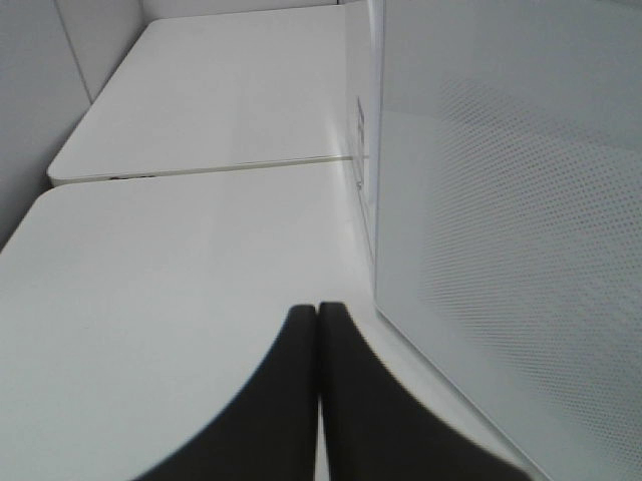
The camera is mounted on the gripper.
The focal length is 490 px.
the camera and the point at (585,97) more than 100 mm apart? Yes
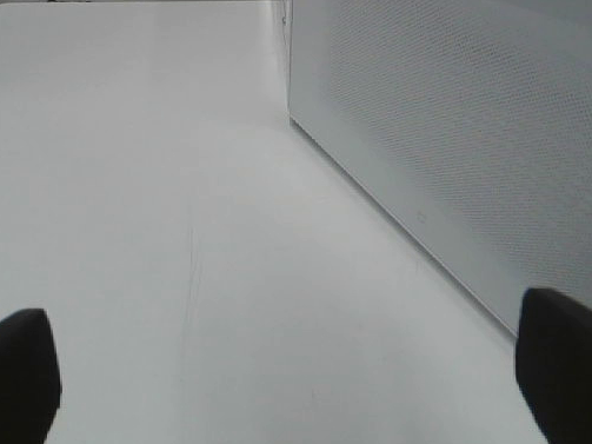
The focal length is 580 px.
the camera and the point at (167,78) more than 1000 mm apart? No
